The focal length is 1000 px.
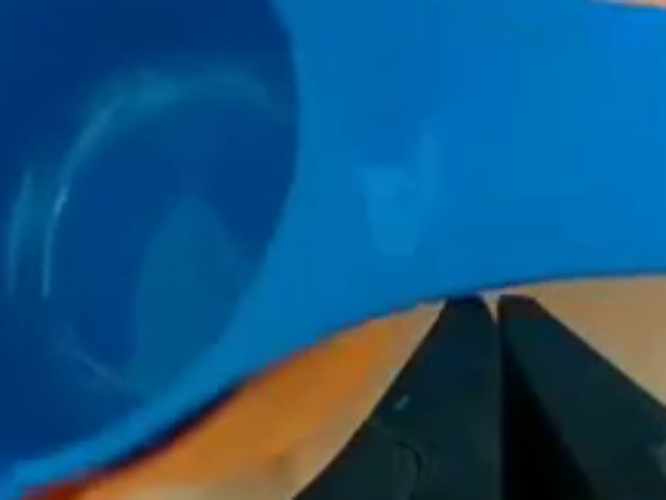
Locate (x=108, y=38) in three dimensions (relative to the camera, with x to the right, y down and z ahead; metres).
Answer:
(-0.035, -0.033, 0.156)

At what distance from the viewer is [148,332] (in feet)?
0.520

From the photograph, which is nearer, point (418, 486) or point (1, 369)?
point (418, 486)

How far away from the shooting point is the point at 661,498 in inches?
2.50

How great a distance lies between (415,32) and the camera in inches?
4.40

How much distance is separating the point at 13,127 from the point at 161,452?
0.220 ft

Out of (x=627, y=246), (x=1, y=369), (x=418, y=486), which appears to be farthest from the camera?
(x=1, y=369)

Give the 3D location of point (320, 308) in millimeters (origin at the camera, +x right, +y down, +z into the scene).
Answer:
(-1, 6, 109)

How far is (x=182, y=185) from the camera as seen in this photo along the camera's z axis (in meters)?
0.162

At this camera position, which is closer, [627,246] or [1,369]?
[627,246]

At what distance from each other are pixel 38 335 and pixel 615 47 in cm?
9.9

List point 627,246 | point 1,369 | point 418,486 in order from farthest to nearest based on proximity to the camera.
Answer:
1. point 1,369
2. point 627,246
3. point 418,486

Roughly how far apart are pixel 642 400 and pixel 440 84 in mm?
45

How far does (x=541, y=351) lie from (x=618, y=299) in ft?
0.235

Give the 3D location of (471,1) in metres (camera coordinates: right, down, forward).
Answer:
(0.016, -0.028, 0.111)

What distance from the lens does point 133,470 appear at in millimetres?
120

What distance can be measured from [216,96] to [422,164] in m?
0.059

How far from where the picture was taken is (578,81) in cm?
10.7

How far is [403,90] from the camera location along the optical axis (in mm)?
110

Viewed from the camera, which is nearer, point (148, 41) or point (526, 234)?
point (526, 234)

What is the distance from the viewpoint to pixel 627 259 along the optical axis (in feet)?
0.343

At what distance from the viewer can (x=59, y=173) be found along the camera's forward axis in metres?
0.165

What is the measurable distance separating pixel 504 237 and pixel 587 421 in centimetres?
3.4
